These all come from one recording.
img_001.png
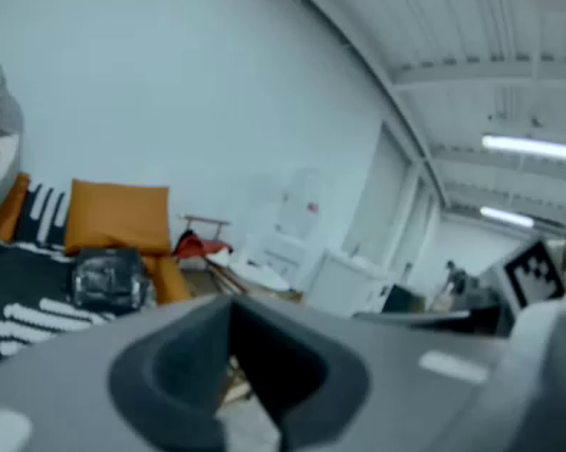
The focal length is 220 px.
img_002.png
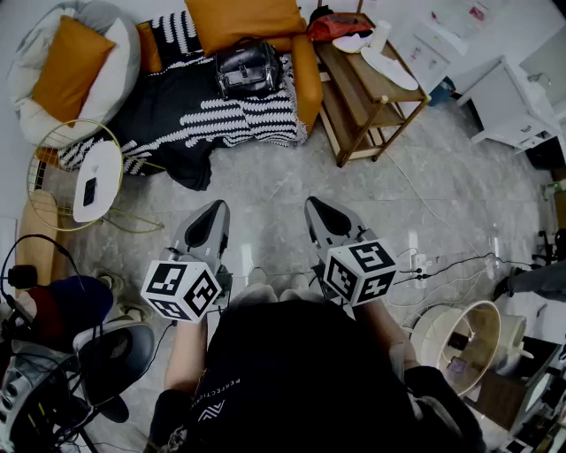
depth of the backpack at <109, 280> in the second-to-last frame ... 63.2cm
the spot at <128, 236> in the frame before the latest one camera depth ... 84.0cm
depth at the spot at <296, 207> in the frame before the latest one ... 141.2cm
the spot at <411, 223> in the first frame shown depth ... 424.3cm
